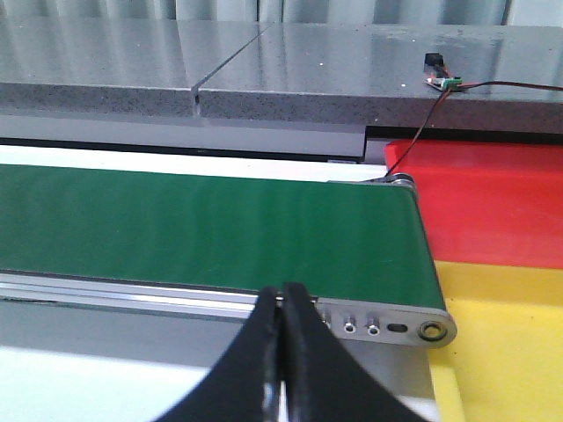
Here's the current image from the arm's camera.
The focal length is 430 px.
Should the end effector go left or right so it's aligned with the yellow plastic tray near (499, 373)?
right
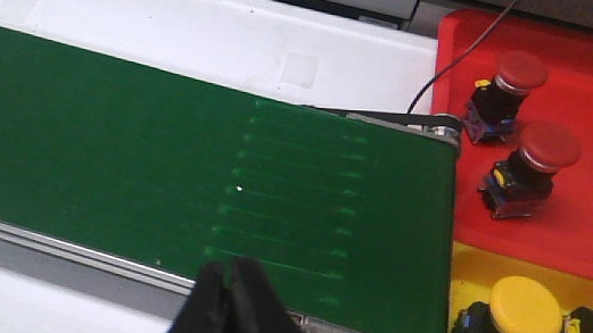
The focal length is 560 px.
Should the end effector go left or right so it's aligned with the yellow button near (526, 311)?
right
